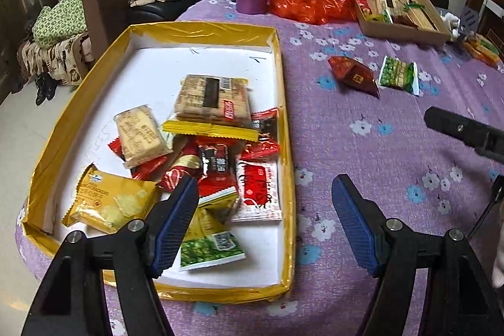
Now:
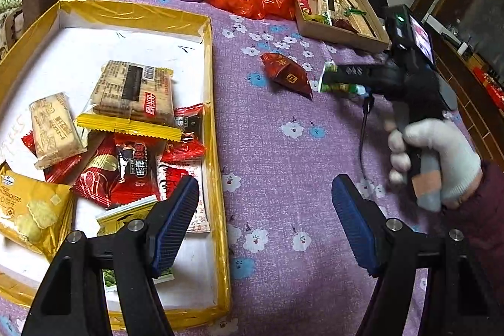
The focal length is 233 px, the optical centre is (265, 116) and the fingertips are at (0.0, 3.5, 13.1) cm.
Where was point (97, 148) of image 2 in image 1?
[181, 149]
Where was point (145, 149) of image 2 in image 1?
[226, 149]
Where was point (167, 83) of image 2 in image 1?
[243, 91]
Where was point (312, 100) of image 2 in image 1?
[379, 98]
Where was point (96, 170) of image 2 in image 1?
[180, 168]
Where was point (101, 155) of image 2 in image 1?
[185, 155]
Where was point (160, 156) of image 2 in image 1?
[239, 155]
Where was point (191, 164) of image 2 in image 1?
[268, 161]
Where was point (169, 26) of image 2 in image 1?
[239, 40]
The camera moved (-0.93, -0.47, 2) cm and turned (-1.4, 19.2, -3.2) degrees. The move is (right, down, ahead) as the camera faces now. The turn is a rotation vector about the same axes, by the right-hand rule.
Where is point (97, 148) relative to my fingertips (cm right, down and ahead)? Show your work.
In image 1: (181, 149)
Lens distortion: too large to triangulate
Depth: about 14.3 cm
Right of the camera: about -12.8 cm
Down from the camera: about 2.4 cm
From the fingertips = (right, down, depth) - fingertips = (-12.8, 2.4, 14.3) - (0.0, 3.5, 13.1) = (-12.8, -1.1, 1.2) cm
Is that point where the fingertips would close? no
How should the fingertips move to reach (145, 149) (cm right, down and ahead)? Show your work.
In image 1: (226, 149)
Lens distortion: too large to triangulate
Depth: about 15.4 cm
Right of the camera: about -8.8 cm
Down from the camera: about 2.4 cm
From the fingertips = (right, down, depth) - fingertips = (-8.8, 2.4, 15.4) - (0.0, 3.5, 13.1) = (-8.8, -1.1, 2.3) cm
Is that point where the fingertips would close? no
